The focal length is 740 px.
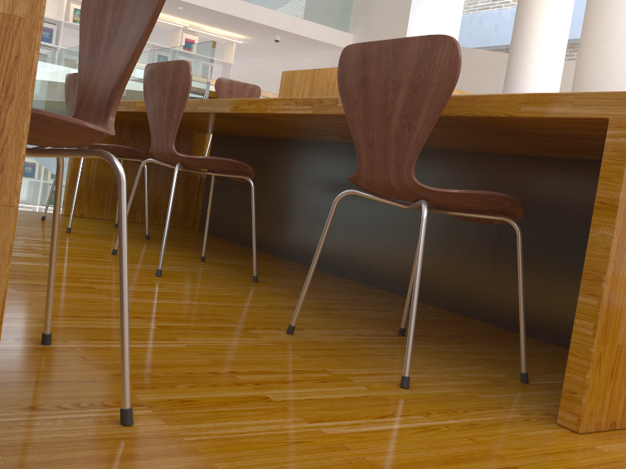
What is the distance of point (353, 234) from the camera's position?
302 centimetres

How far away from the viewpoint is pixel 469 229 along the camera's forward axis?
2.52m

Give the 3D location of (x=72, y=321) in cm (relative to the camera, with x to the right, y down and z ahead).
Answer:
(-51, 18, 155)

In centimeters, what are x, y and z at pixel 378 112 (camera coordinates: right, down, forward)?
(14, -26, 158)

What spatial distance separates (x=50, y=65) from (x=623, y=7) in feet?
8.92

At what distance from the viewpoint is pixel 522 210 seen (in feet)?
5.33

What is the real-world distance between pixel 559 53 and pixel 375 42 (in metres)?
4.58

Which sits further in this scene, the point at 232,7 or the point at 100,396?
the point at 232,7

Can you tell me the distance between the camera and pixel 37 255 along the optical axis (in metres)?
2.36

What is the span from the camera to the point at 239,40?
10.6 metres

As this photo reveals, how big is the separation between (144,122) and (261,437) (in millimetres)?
3169

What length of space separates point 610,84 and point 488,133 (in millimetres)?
819

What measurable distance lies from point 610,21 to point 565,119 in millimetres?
1265

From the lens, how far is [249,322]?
1826mm

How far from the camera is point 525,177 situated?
2346 millimetres

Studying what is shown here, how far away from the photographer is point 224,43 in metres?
11.0

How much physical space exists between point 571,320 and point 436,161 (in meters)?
0.78

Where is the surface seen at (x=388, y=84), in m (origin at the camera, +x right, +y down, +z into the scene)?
(0.16, -0.32, 1.55)

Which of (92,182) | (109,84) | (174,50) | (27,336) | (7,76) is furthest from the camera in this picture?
(174,50)

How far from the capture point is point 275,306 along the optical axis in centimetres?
212

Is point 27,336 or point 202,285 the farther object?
point 202,285

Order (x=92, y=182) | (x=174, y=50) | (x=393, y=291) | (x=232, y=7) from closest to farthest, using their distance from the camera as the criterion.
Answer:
(x=393, y=291)
(x=92, y=182)
(x=174, y=50)
(x=232, y=7)

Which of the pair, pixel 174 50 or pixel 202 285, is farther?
pixel 174 50
